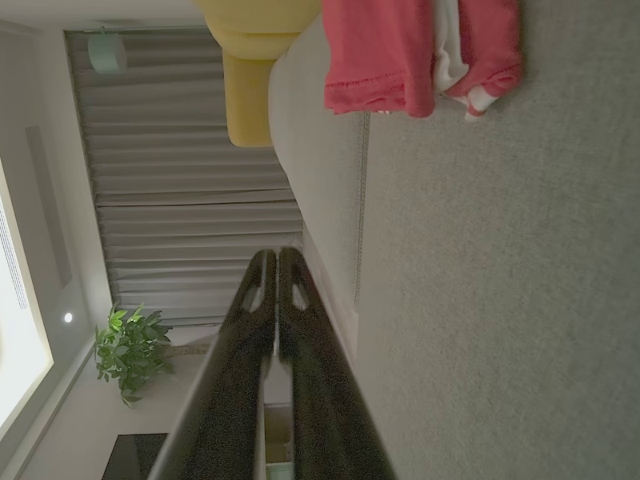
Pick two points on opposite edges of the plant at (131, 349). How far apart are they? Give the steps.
Actual size: about 67.2 cm
Edge pixels: (99, 378), (160, 324)
Size in pixels = sqrt((160 - 99)^2 + (378 - 324)^2) = 81 px
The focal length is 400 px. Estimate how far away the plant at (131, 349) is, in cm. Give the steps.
Depth = focal length * actual size / size in pixels = 400 * 67.2 / 81 = 331.9 cm
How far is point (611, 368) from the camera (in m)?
0.125
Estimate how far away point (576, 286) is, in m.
0.137
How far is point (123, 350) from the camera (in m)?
3.326
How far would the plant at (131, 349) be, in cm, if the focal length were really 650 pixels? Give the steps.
Depth = focal length * actual size / size in pixels = 650 * 67.2 / 81 = 539.3 cm
